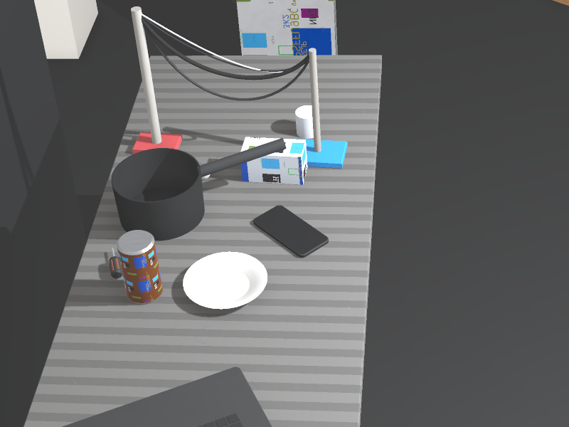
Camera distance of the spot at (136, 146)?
2.47 meters
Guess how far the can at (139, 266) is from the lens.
2.06 meters
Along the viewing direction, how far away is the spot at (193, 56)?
2.76 meters
